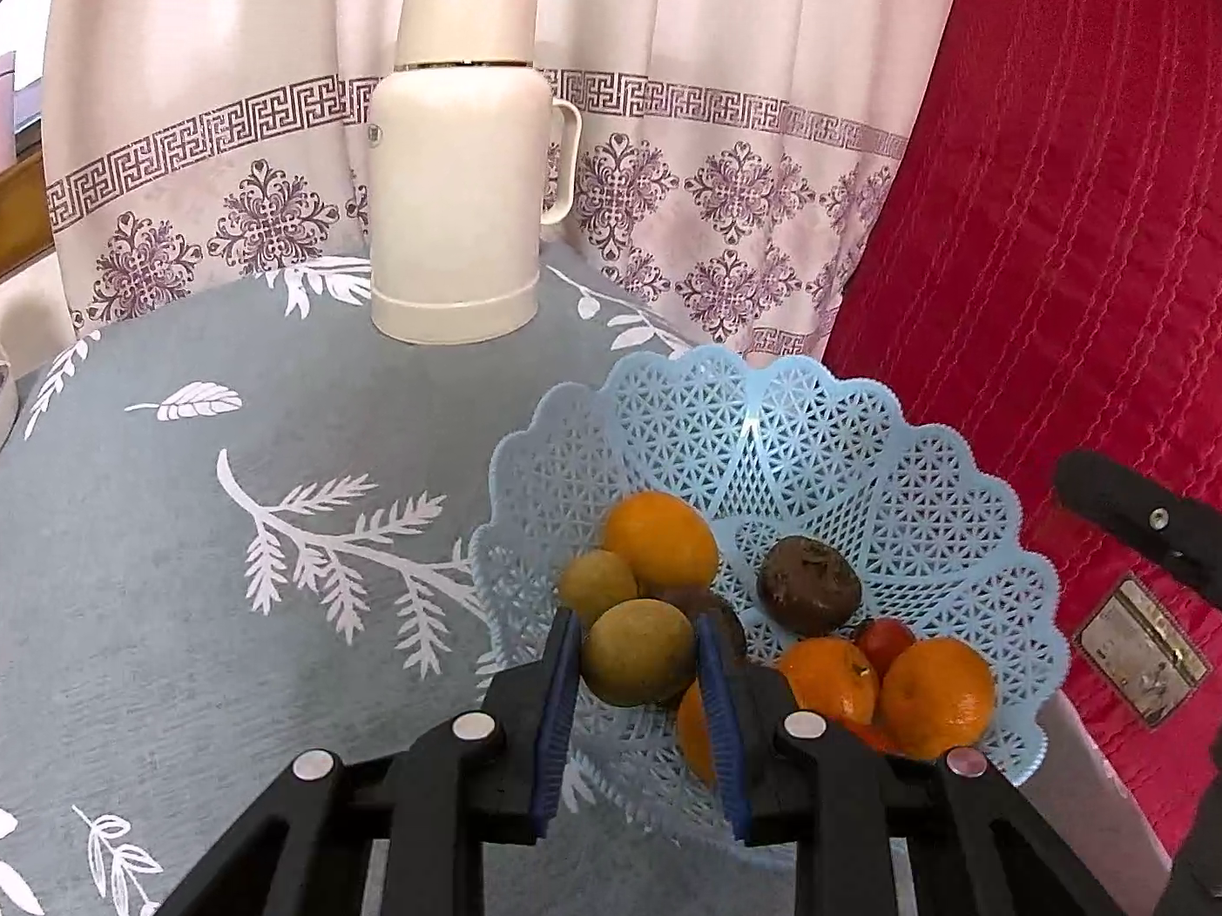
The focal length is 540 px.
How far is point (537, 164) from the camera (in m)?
0.294
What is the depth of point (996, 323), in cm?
73.1
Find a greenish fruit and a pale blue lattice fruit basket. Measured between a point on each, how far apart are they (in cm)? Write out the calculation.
Greenish fruit: at (638, 650), depth: about 11.2 cm
Pale blue lattice fruit basket: at (782, 450), depth: about 25.0 cm
Difference in the image plane: about 8.8 cm
Depth difference = 25.0 - 11.2 = 13.8 cm
Straight-line distance = sqrt(difference in the image plane^2 + depth difference^2) = sqrt(8.8^2 + 13.8^2) = 16.4 cm
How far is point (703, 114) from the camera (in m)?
0.571
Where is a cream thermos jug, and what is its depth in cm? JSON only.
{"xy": [463, 111], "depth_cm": 23.6}
